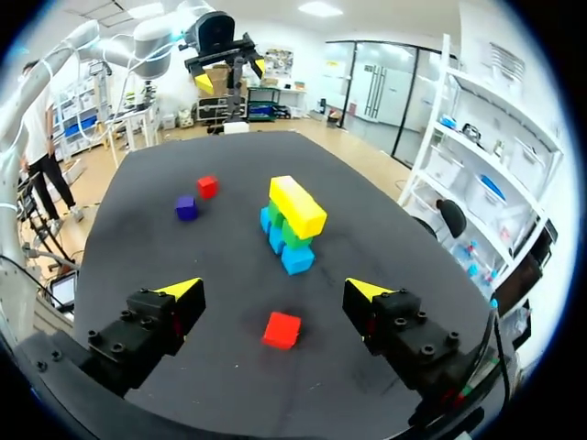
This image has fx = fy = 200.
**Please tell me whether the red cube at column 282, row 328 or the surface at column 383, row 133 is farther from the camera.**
the surface at column 383, row 133

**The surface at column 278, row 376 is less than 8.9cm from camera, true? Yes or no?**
no

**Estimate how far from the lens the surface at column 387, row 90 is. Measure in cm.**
273.4cm

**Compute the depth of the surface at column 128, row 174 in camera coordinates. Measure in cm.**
39.9cm

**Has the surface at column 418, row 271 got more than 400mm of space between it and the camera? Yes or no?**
no

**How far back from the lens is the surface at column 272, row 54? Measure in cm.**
330.6cm

